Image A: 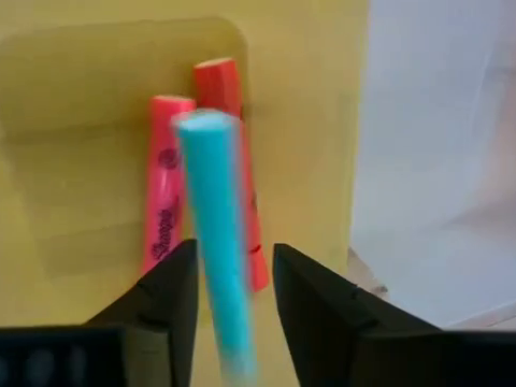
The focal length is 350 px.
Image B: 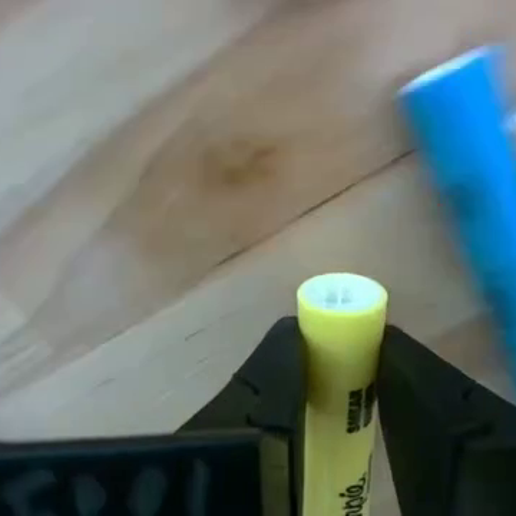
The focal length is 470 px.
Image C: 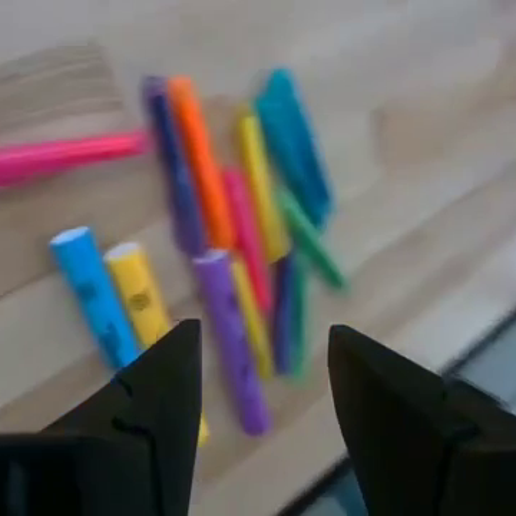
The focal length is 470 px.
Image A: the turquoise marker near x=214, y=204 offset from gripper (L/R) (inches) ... left: 0.3
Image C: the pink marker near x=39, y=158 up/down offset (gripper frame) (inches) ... up: 1.2
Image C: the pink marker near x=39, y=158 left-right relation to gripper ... left
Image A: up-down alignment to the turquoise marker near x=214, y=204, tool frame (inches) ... up: 0.3
